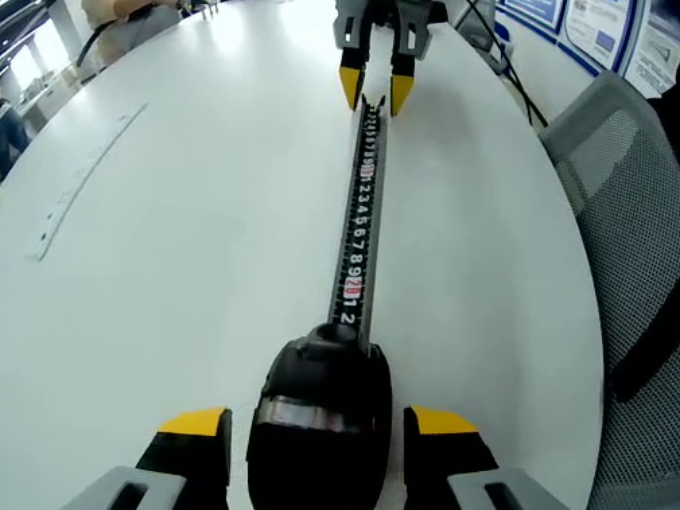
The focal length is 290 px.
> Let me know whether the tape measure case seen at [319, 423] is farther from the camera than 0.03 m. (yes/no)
Yes
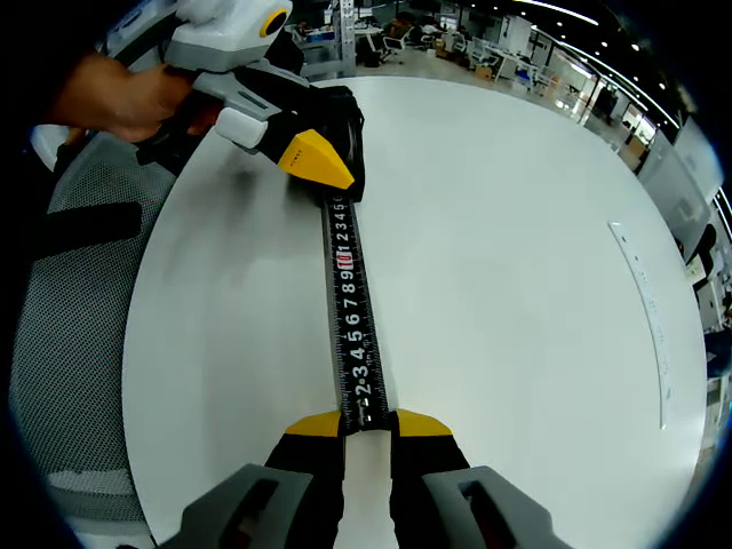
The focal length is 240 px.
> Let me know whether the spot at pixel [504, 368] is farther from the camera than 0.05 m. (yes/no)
Yes
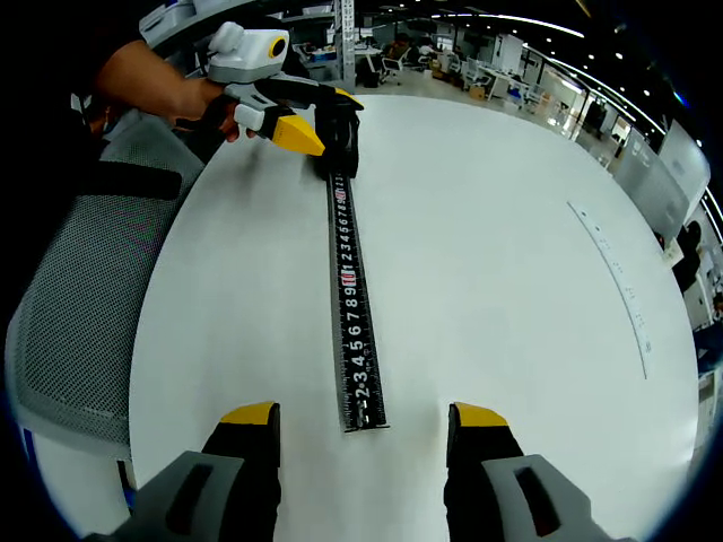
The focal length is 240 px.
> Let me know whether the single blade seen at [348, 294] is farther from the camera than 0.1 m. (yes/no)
Yes
